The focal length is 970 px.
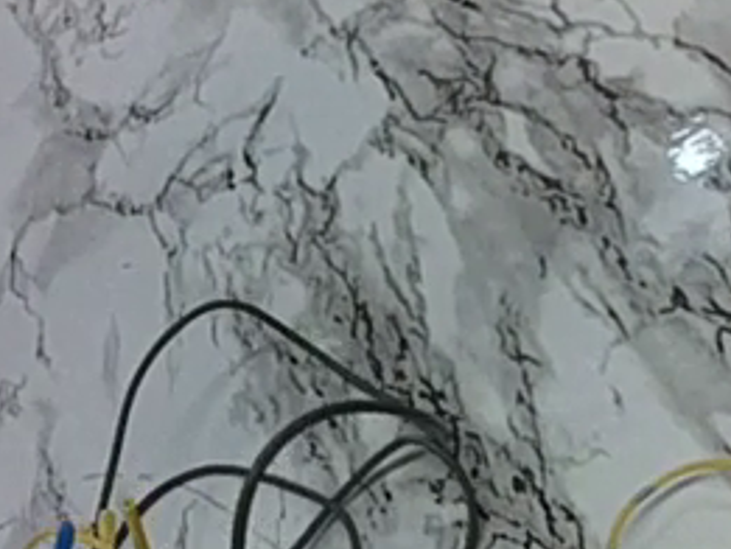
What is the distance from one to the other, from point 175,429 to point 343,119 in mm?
86

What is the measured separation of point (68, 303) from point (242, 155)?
65 mm

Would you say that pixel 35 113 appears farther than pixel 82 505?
Yes

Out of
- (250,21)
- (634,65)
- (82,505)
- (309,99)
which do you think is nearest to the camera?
(634,65)

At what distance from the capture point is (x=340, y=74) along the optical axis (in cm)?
24.7

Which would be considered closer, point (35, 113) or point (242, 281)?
point (242, 281)

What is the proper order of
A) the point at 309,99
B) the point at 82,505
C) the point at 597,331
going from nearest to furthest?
the point at 597,331
the point at 82,505
the point at 309,99

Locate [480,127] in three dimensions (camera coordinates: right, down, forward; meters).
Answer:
(0.026, -0.033, 0.214)

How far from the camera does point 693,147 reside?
18.4 centimetres

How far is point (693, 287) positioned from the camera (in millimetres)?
171

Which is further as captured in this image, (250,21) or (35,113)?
(35,113)

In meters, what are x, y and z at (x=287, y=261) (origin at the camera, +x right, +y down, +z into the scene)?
(-0.018, -0.003, 0.226)

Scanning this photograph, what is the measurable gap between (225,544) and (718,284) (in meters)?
0.113

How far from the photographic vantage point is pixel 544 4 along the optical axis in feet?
0.730

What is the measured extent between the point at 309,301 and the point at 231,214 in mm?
41

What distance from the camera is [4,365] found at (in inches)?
10.44

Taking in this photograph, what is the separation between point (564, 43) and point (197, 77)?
0.115 m

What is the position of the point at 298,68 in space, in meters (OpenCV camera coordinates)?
(-0.018, -0.055, 0.257)

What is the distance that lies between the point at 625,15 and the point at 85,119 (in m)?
0.176

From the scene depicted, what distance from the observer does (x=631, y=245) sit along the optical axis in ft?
0.595

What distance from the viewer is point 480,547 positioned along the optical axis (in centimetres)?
16.9

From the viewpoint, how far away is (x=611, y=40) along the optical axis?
20.7 cm

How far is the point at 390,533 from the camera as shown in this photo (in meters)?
0.180
